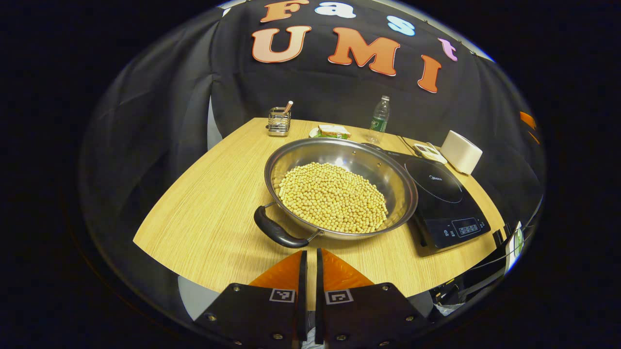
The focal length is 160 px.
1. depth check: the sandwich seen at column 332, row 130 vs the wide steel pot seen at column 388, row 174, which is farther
The sandwich is more distant.
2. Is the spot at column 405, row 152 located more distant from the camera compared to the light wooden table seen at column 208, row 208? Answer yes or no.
Yes.
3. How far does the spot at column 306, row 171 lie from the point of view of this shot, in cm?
Roughly 32.6 cm from the viewpoint.
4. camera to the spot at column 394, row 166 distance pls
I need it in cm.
Estimated at 29.7 cm.
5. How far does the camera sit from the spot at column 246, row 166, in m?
Maybe 0.375 m.
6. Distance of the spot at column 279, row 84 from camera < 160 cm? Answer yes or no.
Yes.
